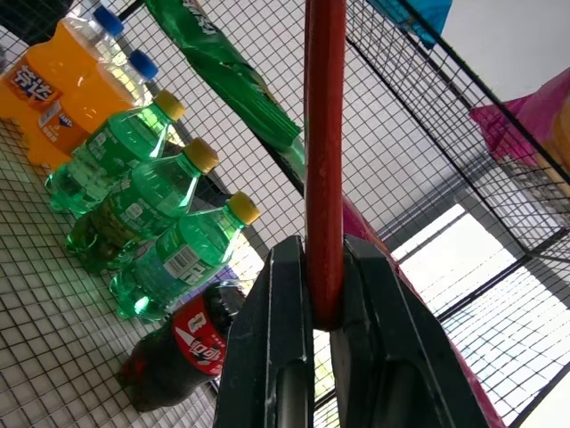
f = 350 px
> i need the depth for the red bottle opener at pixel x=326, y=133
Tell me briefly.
Looks like 2.7 inches.
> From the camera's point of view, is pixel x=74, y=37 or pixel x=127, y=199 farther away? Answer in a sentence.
I'd go with pixel x=74, y=37.
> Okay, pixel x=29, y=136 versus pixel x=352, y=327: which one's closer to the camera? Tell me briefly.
Looks like pixel x=352, y=327.
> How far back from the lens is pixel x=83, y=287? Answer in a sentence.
The depth is 11.8 inches.
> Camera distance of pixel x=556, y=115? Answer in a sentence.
Its depth is about 8.1 inches.
